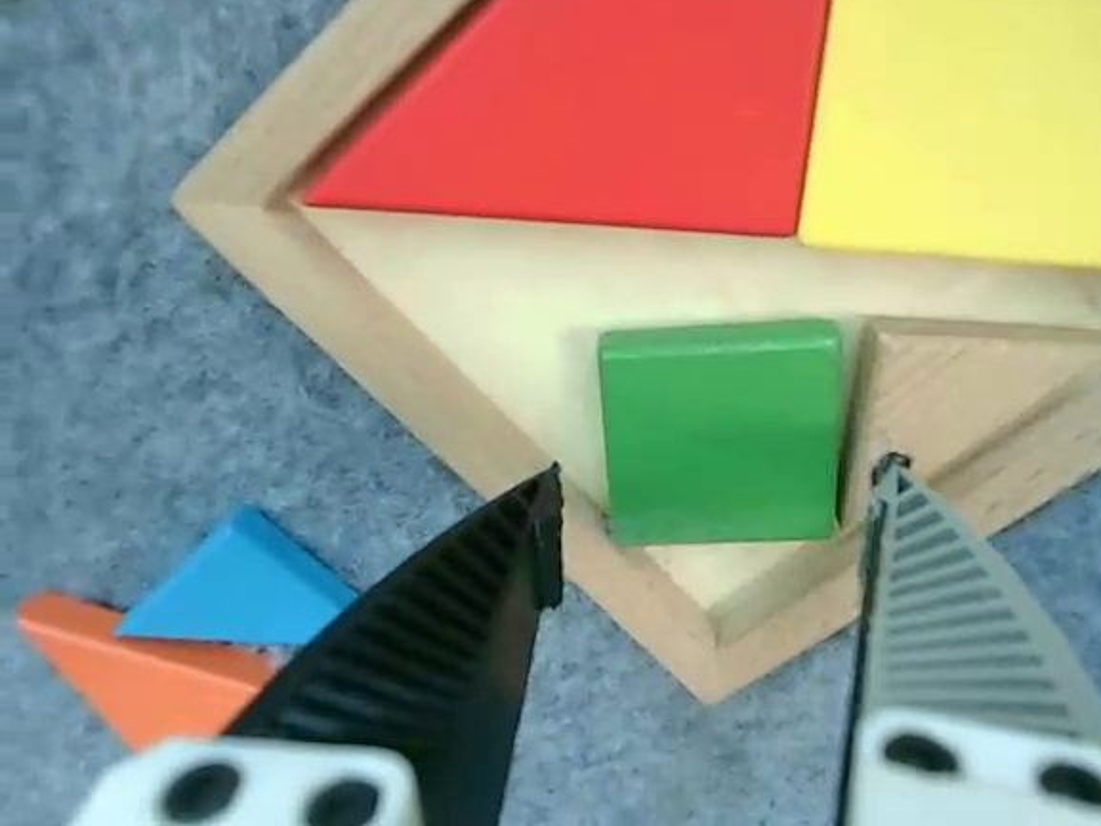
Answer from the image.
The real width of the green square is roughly 1.4 inches.
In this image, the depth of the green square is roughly 5.1 inches.
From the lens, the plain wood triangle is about 5.0 inches away.
